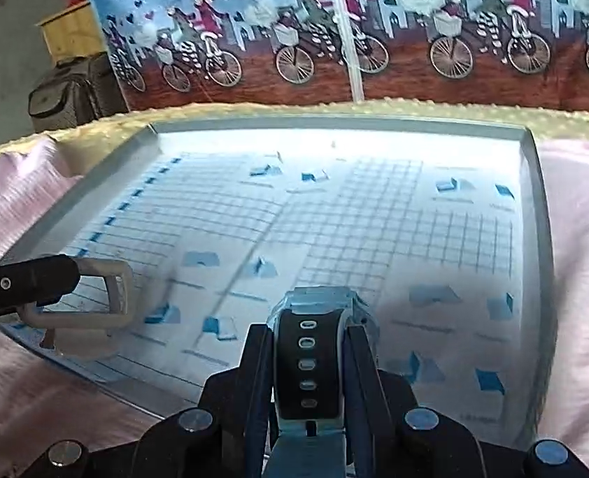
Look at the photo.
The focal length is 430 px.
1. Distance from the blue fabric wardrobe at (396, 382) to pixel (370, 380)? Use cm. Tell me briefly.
I can't spot any blue fabric wardrobe.
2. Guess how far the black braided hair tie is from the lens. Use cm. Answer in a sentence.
This image doesn't seem to have a black braided hair tie in it.
3. Where in the image do you see the light blue watch, and how far from the camera (in cm)?
(304, 356), 11.1 cm
